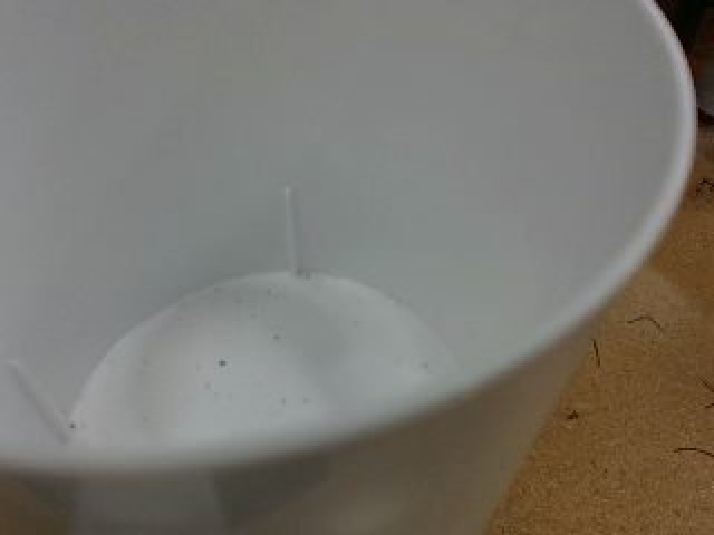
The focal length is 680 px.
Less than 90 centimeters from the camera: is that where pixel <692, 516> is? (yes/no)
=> Yes.
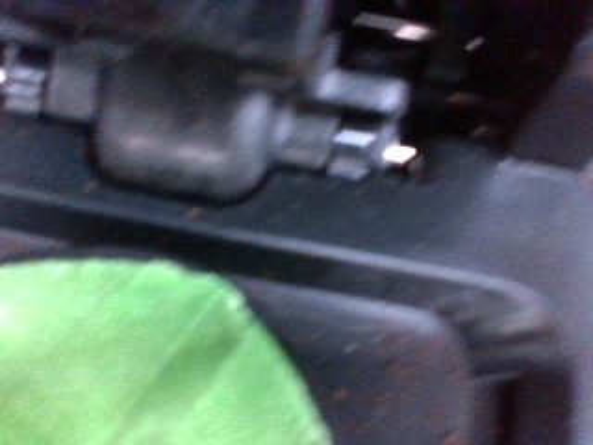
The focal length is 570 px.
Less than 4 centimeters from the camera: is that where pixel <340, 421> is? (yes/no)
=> No.
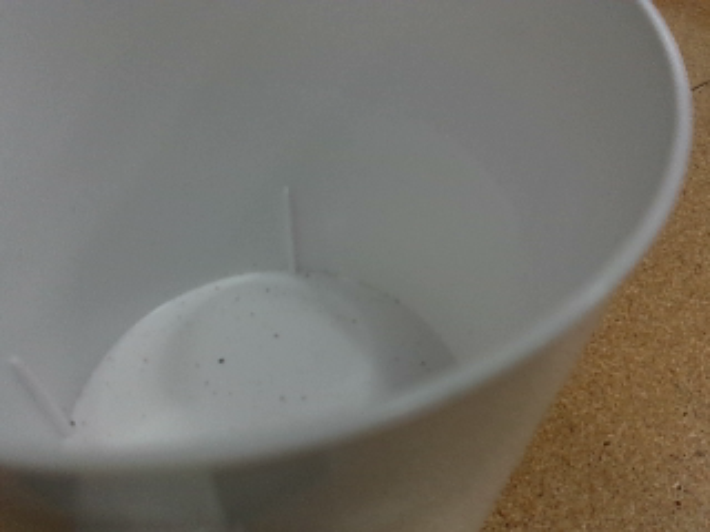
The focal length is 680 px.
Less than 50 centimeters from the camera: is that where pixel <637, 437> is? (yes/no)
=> Yes.
